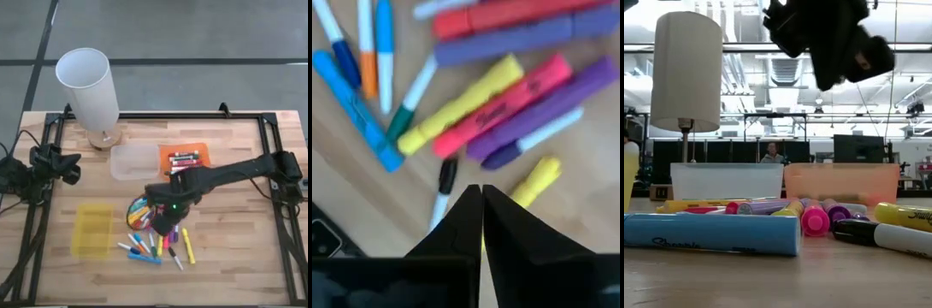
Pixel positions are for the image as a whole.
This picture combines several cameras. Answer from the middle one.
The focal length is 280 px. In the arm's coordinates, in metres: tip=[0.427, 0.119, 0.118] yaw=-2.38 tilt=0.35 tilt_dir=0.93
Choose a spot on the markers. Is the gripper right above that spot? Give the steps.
Markers: at (514, 88)
Going straight down, the gripper lands at: (524, 120)
Offset right in the picture ≈ -0.009 m
Offset up in the picture ≈ 0.024 m
Picture right, in the arm's axes = (cos(yaw), sin(yaw)) = (cos(-2.38), sin(-2.38)) = (-0.724, -0.690)
Picture up, in the arm's axes = (-sin(yaw), cos(yaw)) = (0.690, -0.724)
Move = offset right · picture right + offset up · picture up = -0.009 · (-0.724, -0.690) + 0.024 · (0.690, -0.724) = (0.023, -0.011) m
Goal = tip + move = (0.427, 0.119) + (0.023, -0.011) = (0.450, 0.108) m
Length of the move = √(0.023² + (-0.011)²) = 0.025 m
Lined up (within 0.02 m)? 0.025 ≥ 0.02, so no
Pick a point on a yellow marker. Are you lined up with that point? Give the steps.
Yellow marker: at (536, 181)
Going straight down, the gripper lands at: (524, 120)
Offset right in the picture ≈ 0.014 m
Offset up in the picture ≈ -0.048 m
Picture right, in the arm's axes = (cos(yaw), sin(yaw)) = (cos(-2.38), sin(-2.38)) = (-0.724, -0.690)
Picture up, in the arm's axes = (-sin(yaw), cos(yaw)) = (0.690, -0.724)
Move = offset right · picture right + offset up · picture up = 0.014 · (-0.724, -0.690) + (-0.048) · (0.690, -0.724) = (-0.043, 0.025) m
Goal = tip + move = (0.427, 0.119) + (-0.043, 0.025) = (0.384, 0.144) m
Length of the move = √((-0.043)² + 0.025²) = 0.050 m
Lined up (within 0.02 m)? 0.050 ≥ 0.02, so no
